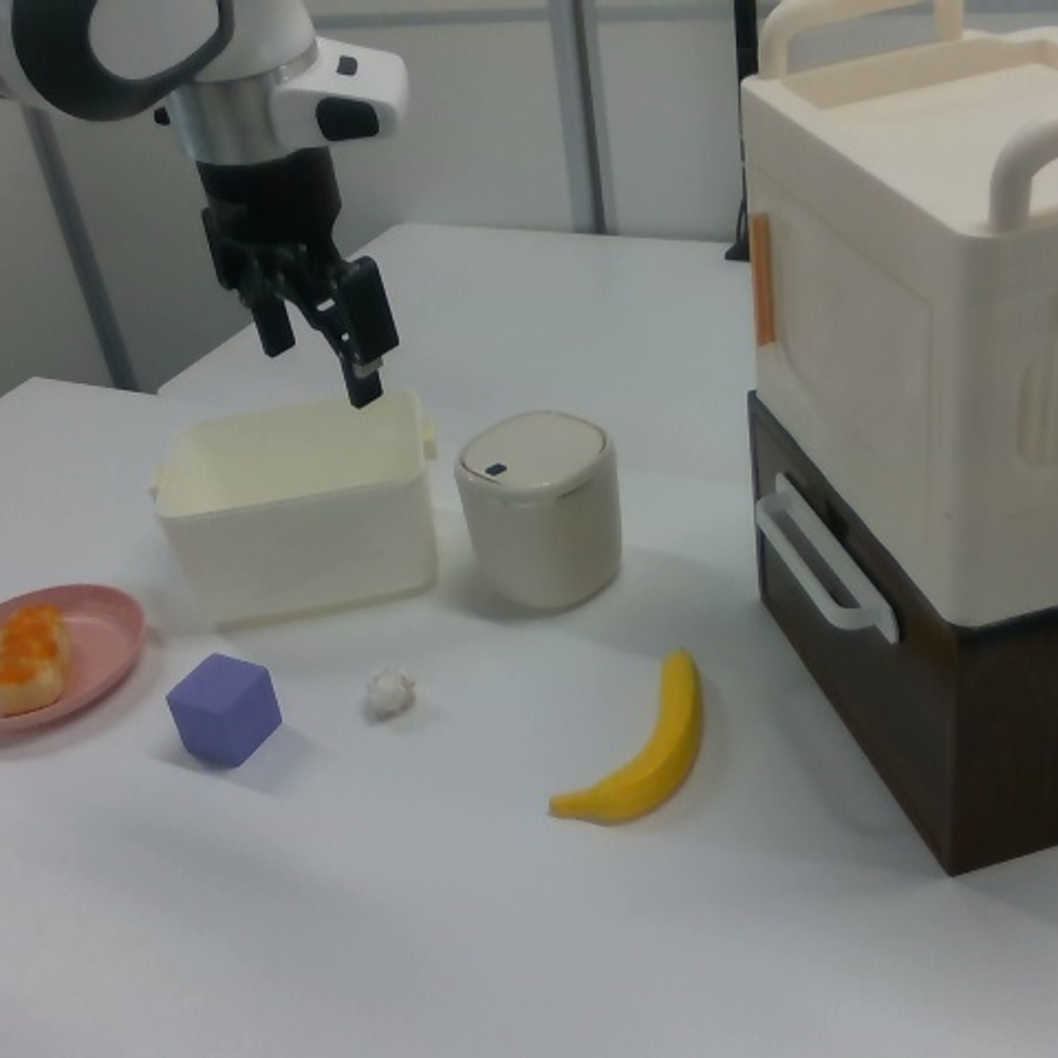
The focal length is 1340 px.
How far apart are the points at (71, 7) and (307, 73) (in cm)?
14.5
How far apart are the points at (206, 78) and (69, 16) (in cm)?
10.8
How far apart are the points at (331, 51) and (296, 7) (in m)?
0.037
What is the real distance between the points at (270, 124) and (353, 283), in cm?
9.9
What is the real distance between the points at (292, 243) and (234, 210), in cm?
3.6
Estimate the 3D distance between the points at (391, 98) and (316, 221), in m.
0.089
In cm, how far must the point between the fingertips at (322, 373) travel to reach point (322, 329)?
7.2
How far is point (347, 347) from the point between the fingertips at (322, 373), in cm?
7.3
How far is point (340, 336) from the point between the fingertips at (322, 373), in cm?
7.4
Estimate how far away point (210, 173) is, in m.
0.746
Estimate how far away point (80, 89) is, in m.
0.615
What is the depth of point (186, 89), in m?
0.698
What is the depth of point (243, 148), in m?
0.717
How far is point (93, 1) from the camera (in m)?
0.594
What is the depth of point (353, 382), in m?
0.823
